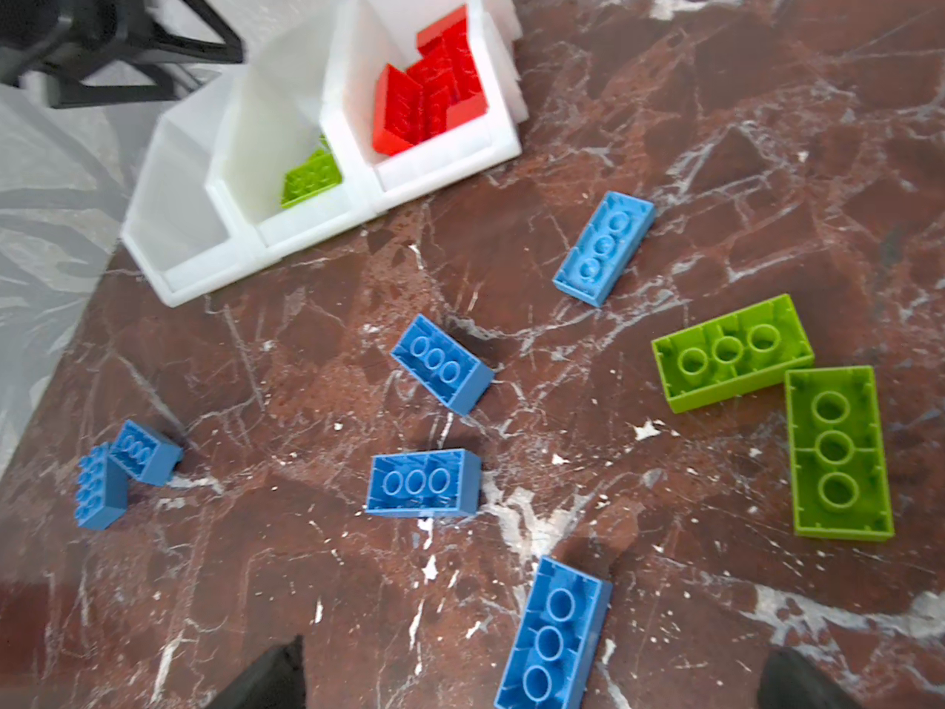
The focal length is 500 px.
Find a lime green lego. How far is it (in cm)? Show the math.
Position in the image: (728, 356)
Edge pixels: (719, 317), (746, 393)
Span in the image = sqrt((746 - 719)^2 + (393 - 317)^2) = 81 px
Actual span ≈ 3.6 cm
Depth = focal length * actual span / span in the image = 500 * 3.6 / 81 = 22.2 cm
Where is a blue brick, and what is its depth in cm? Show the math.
Position in the image: (595, 263)
Edge pixels: (574, 296), (636, 198)
Span in the image = sqrt((636 - 574)^2 + (296 - 198)^2) = 116 px
Actual span ≈ 6.7 cm
Depth = focal length * actual span / span in the image = 500 * 6.7 / 116 = 28.9 cm
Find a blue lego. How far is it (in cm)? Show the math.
Position in the image: (555, 647)
Edge pixels: (515, 640), (591, 662)
Span in the image = sqrt((591 - 515)^2 + (662 - 640)^2) = 79 px
Actual span ≈ 3.6 cm
Depth = focal length * actual span / span in the image = 500 * 3.6 / 79 = 22.8 cm
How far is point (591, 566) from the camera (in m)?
0.25
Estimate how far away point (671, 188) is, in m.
0.30
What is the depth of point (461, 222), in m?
0.37
